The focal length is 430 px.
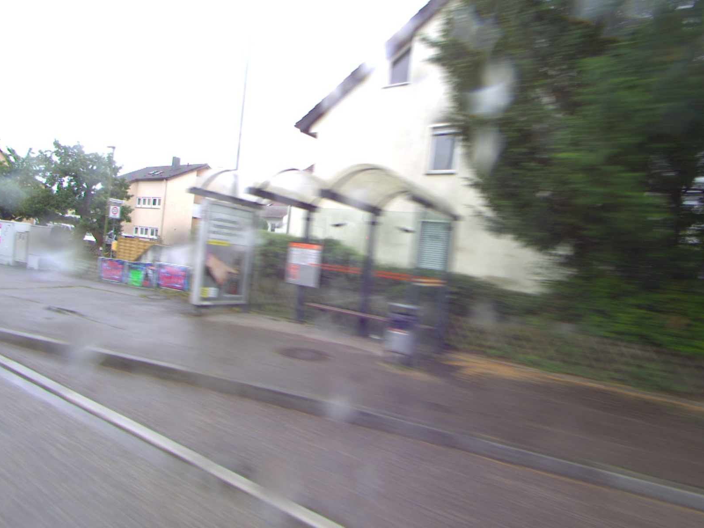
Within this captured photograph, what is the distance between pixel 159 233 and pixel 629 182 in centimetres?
4122

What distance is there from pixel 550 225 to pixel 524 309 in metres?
1.42

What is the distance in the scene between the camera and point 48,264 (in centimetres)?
1466

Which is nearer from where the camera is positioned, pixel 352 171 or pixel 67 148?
pixel 352 171

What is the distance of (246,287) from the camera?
9.37m

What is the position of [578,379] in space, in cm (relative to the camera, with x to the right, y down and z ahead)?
(333, 163, 640)

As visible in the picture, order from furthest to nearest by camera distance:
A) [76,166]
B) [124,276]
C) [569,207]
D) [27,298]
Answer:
1. [76,166]
2. [124,276]
3. [27,298]
4. [569,207]

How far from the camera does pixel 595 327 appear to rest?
664 cm

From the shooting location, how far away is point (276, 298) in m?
9.73

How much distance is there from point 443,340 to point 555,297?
1.96 m

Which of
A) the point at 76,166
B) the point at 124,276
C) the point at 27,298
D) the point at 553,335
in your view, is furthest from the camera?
the point at 76,166

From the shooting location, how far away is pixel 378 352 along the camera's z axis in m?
6.89

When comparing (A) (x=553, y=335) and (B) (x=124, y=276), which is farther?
(B) (x=124, y=276)

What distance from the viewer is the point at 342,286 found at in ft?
29.4

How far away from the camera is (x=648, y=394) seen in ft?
19.5

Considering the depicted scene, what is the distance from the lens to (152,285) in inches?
469

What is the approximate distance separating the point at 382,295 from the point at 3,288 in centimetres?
866

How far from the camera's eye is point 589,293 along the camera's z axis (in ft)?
21.8

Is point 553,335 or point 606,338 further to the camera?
point 553,335

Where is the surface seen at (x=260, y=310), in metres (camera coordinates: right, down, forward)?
(-2.09, 1.02, 9.84)

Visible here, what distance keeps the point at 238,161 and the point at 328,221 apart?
570 centimetres

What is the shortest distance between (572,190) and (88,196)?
1352 inches

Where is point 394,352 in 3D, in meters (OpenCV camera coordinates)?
(0.57, 1.15, 5.84)
